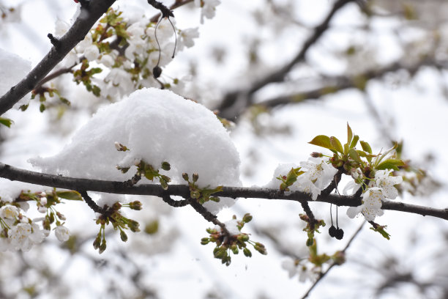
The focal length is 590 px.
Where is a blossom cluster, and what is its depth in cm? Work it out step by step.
Pixel: (127, 53)
Endpoints: (64, 66), (198, 37)
Size in the image = √((198 - 64)² + (66 - 37)²) = 137 px
Physical size ≈ 14.6 cm
Distance = focal length × physical size / size in the image = 590 × 14.6 / 137 = 62.9 cm
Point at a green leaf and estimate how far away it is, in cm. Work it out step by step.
Pixel: (390, 164)
Endpoints: (375, 167), (403, 162)
Size in the image = √((403 - 375)² + (167 - 162)²) = 28 px
Physical size ≈ 2.4 cm
Distance = focal length × physical size / size in the image = 590 × 2.4 / 28 = 50.6 cm
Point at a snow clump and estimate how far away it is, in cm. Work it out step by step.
Pixel: (151, 144)
Endpoints: (30, 160), (233, 145)
Size in the image = √((233 - 30)² + (160 - 145)²) = 204 px
Physical size ≈ 17.5 cm
Distance = focal length × physical size / size in the image = 590 × 17.5 / 204 = 50.6 cm
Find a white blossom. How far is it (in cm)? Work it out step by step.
Pixel: (318, 171)
Endpoints: (300, 162), (331, 180)
Size in the image = √((331 - 300)² + (180 - 162)²) = 36 px
Physical size ≈ 3.0 cm
Distance = focal length × physical size / size in the image = 590 × 3.0 / 36 = 49.2 cm
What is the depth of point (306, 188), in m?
0.494
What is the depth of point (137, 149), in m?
0.478
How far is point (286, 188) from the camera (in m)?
0.498
